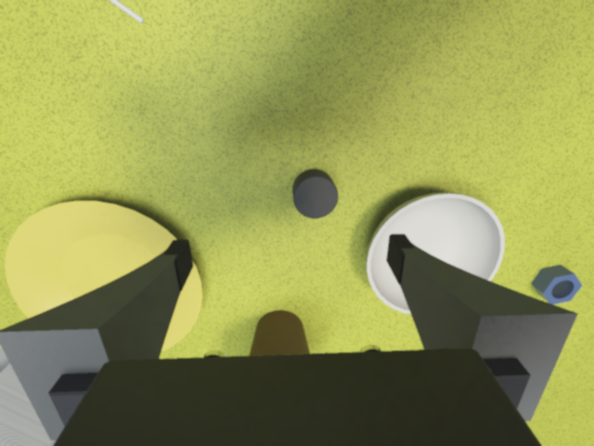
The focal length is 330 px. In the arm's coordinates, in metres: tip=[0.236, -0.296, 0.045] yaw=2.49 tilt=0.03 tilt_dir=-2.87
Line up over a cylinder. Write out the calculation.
Cylinder: at (315, 193)
Going straight down, the gripper lands at: (285, 170)
Offset right in the image: about 0.022 m
Offset up in the image: about -0.014 m
Image right, in the arm's axes = (cos(yaw), sin(yaw)) = (cos(2.49), sin(2.49)) = (-0.795, 0.606)
Image up, in the arm's axes = (-sin(yaw), cos(yaw)) = (-0.606, -0.795)
Move = offset right * image right + offset up * image up = 0.022 * (-0.795, 0.606) + (-0.014) * (-0.606, -0.795) = (-0.009, 0.024) m
Goal = tip + move = (0.236, -0.296) + (-0.009, 0.024) = (0.227, -0.272) m
Distance to move = sqrt((-0.009)^2 + 0.024^2) = 0.026 m
Lined up before the move (within 0.02 m)? 0.026 >= 0.02, so no
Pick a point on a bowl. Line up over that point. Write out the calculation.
Bowl: at (439, 235)
Going straight down, the gripper lands at: (285, 170)
Offset right in the image: about 0.138 m
Offset up in the image: about -0.063 m
Image right, in the arm's axes = (cos(yaw), sin(yaw)) = (cos(2.49), sin(2.49)) = (-0.795, 0.606)
Image up, in the arm's axes = (-sin(yaw), cos(yaw)) = (-0.606, -0.795)
Move = offset right * image right + offset up * image up = 0.138 * (-0.795, 0.606) + (-0.063) * (-0.606, -0.795) = (-0.072, 0.134) m
Goal = tip + move = (0.236, -0.296) + (-0.072, 0.134) = (0.164, -0.162) m
Distance to move = sqrt((-0.072)^2 + 0.134^2) = 0.152 m
Lined up before the move (within 0.02 m)? 0.152 >= 0.02, so no
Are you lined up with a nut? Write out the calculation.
Nut: at (561, 289)
Going straight down, the gripper lands at: (285, 170)
Offset right in the image: about 0.268 m
Offset up in the image: about -0.125 m
Image right, in the arm's axes = (cos(yaw), sin(yaw)) = (cos(2.49), sin(2.49)) = (-0.795, 0.606)
Image up, in the arm's axes = (-sin(yaw), cos(yaw)) = (-0.606, -0.795)
Move = offset right * image right + offset up * image up = 0.268 * (-0.795, 0.606) + (-0.125) * (-0.606, -0.795) = (-0.137, 0.262) m
Goal = tip + move = (0.236, -0.296) + (-0.137, 0.262) = (0.099, -0.034) m
Distance to move = sqrt((-0.137)^2 + 0.262^2) = 0.296 m
Lined up (within 0.02 m)? 0.296 >= 0.02, so no
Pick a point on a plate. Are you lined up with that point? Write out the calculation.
Plate: at (89, 257)
Going straight down, the gripper lands at: (285, 170)
Offset right in the image: about -0.175 m
Offset up in the image: about -0.073 m
Image right, in the arm's axes = (cos(yaw), sin(yaw)) = (cos(2.49), sin(2.49)) = (-0.795, 0.606)
Image up, in the arm's axes = (-sin(yaw), cos(yaw)) = (-0.606, -0.795)
Move = offset right * image right + offset up * image up = -0.175 * (-0.795, 0.606) + (-0.073) * (-0.606, -0.795) = (0.183, -0.048) m
Goal = tip + move = (0.236, -0.296) + (0.183, -0.048) = (0.419, -0.344) m
Distance to move = sqrt(0.183^2 + (-0.048)^2) = 0.189 m
Lined up (within 0.02 m)? 0.189 >= 0.02, so no
